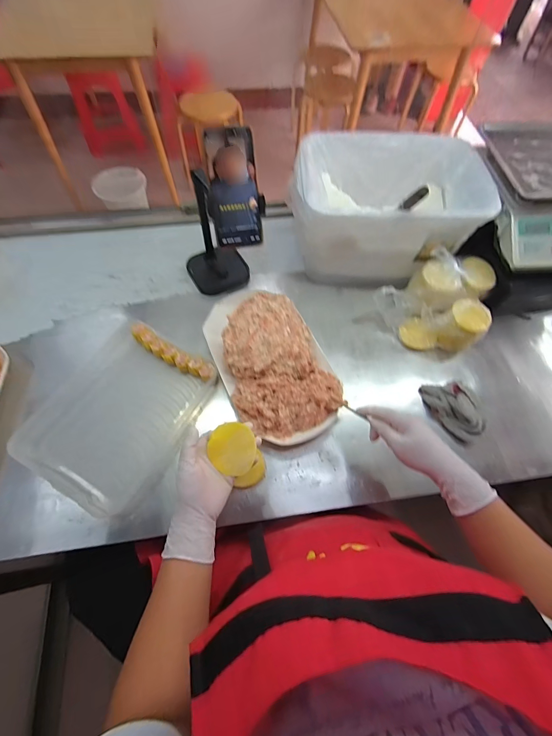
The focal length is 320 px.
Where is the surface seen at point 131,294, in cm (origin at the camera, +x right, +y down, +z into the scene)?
(-32.1, -16.3, 71.4)

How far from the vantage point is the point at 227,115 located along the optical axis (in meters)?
1.941

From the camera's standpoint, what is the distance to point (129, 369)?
613 millimetres

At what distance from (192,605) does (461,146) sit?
0.920 m

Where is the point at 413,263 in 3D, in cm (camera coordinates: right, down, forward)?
(29.2, -22.3, 68.3)

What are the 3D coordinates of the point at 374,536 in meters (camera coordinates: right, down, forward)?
(0.124, 0.212, 0.405)

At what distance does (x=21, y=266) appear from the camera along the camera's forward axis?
729 millimetres

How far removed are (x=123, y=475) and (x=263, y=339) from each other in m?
0.332

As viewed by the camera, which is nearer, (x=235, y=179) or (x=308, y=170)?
(x=235, y=179)

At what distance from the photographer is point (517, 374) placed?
0.658 meters

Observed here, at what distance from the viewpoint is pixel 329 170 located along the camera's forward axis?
716 millimetres

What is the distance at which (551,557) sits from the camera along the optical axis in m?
0.352

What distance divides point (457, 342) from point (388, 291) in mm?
176

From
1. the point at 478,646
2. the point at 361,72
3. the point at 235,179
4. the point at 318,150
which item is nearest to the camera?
the point at 478,646

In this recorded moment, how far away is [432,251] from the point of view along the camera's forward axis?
64.1 cm

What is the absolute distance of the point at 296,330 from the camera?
59.8cm

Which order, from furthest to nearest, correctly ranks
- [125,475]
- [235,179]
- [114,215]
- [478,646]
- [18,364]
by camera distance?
[114,215]
[18,364]
[125,475]
[235,179]
[478,646]

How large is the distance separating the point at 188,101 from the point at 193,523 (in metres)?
2.353

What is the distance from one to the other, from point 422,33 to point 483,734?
2488mm

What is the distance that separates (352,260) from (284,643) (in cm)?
64.4

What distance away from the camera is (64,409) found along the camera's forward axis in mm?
568

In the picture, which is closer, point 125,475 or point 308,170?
point 125,475

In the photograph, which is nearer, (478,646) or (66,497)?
(478,646)
